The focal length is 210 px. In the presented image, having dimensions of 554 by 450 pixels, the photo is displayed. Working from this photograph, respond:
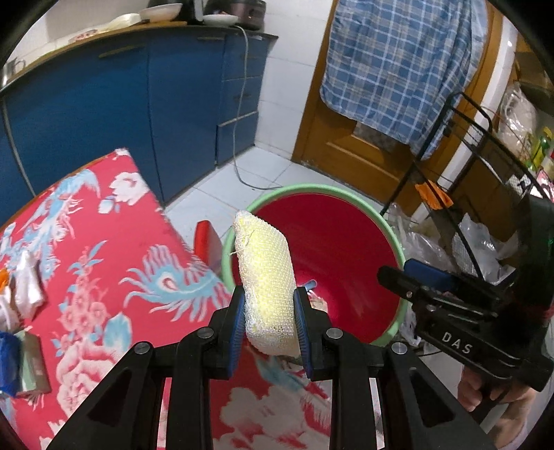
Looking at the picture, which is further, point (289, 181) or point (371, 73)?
point (289, 181)

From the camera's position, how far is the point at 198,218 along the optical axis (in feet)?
2.98

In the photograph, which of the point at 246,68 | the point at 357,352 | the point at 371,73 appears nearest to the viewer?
the point at 357,352

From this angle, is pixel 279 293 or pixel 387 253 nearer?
pixel 279 293

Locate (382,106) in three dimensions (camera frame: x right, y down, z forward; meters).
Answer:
(0.553, -0.659, 0.828)

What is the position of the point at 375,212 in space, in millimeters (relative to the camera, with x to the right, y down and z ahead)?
(153, -37, 291)

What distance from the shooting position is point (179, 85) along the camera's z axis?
1.897 ft

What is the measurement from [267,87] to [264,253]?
4.220 ft

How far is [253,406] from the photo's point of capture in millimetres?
114

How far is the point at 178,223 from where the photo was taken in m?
0.87

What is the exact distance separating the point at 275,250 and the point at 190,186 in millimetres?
1013

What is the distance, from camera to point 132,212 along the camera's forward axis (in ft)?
0.66

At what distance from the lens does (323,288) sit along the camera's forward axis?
0.45m

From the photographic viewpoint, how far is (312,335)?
0.08m

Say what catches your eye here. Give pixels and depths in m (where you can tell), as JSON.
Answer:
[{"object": "plaid cloth", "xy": [398, 62]}, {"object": "wooden door", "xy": [349, 145], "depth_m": 1.089}, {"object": "yellow sponge", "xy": [266, 280], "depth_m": 0.112}]

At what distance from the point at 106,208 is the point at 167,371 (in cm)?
22.2

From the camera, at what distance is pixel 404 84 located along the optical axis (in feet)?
2.26

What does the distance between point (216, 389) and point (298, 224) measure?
284 millimetres
